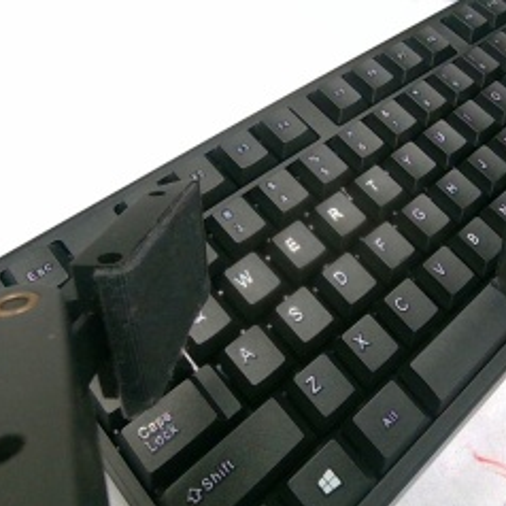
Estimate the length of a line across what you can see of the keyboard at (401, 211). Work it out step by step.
True size ≈ 13.3 cm
Edge pixels: (323, 74), (499, 381)
Size in pixels = √((499 - 323)² + (381 - 74)²) = 354 px
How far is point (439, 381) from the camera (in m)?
0.14
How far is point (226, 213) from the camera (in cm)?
15.0
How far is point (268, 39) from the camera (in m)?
0.22
